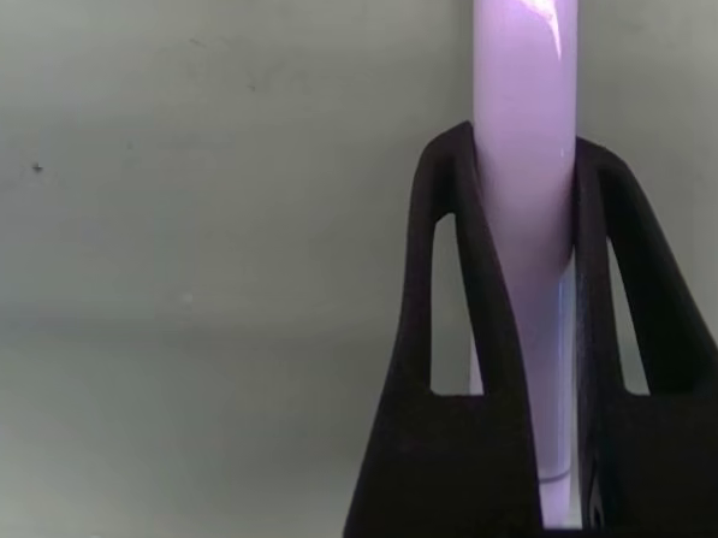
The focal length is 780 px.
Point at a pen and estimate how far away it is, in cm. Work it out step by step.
Pixel: (524, 70)
Opposite edges: (474, 133), (575, 134)
Size in pixels = sqrt((575 - 474)^2 + (134 - 133)^2) = 101 px
True size: about 1.9 cm
Depth = focal length * true size / size in pixels = 780 * 1.9 / 101 = 14.7 cm
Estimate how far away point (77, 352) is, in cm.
13.9
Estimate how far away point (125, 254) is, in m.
0.137
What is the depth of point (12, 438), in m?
0.142
